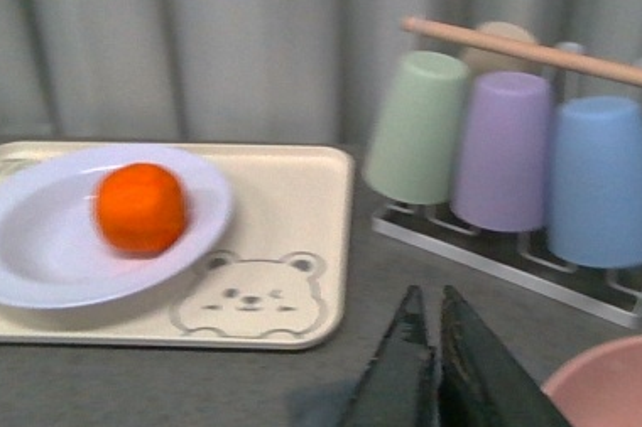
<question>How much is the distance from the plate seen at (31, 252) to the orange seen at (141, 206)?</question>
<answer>About 13.0 cm</answer>
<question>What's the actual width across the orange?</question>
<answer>About 7.0 cm</answer>
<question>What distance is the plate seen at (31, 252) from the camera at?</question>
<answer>About 57.6 cm</answer>
